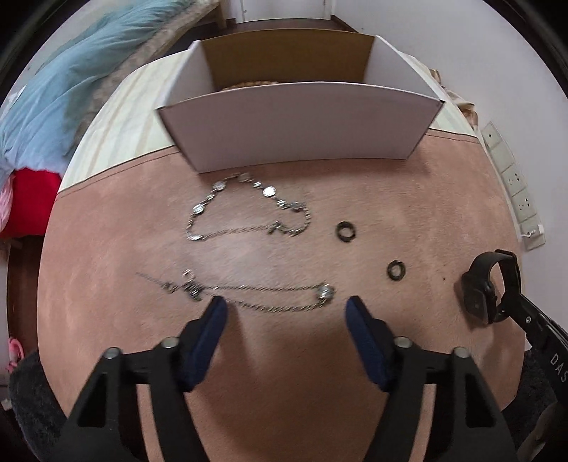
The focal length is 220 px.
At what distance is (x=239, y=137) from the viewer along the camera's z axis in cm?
12.6

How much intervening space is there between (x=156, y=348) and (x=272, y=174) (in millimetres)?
133

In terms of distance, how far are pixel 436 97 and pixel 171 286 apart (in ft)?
0.730

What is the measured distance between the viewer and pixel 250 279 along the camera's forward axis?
132mm

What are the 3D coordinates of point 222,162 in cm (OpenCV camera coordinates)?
(-4.6, -5.8, 14.8)

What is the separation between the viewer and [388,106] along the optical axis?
4.15 inches

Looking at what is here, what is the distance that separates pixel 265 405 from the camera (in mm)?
107

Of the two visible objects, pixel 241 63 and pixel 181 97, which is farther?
pixel 241 63

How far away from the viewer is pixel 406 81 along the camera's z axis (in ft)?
0.398

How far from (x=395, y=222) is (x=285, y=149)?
94mm

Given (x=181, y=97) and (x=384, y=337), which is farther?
(x=181, y=97)

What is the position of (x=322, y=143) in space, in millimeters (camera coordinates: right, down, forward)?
(26, -68, 140)

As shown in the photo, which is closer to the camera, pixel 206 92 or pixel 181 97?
pixel 181 97

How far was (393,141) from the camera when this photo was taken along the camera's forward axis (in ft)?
0.455

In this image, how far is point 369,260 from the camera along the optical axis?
0.443 feet

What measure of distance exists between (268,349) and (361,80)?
27.4 cm

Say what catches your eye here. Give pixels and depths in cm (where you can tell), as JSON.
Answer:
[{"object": "white cardboard box", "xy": [294, 124], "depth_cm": 12.0}, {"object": "pink rug", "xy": [284, 408], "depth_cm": 10.6}, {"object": "thin silver chain", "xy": [264, 288]}]

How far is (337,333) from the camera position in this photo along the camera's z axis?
0.121 meters
